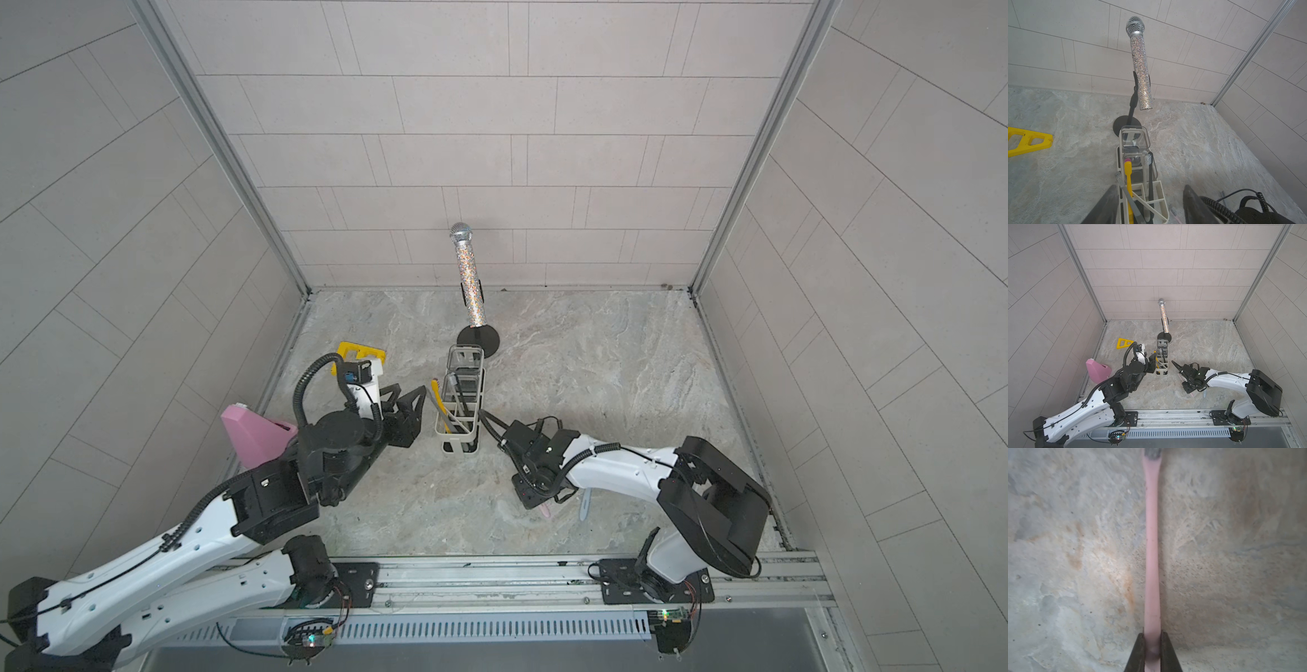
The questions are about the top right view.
Operator: pointing at the holder @ <1162, 191>: required horizontal and vertical move
A. left 2.5cm and down 15.6cm
B. right 2.5cm and up 15.6cm
C. left 2.5cm and up 15.6cm
D. right 2.5cm and down 15.6cm
Robot: D
Operator: find the forward offset of the holder @ <1162, 191> from the fingertips along the gripper's pointing direction
A. 39.9cm
B. 10.4cm
C. 16.3cm
D. 25.5cm
Robot: B
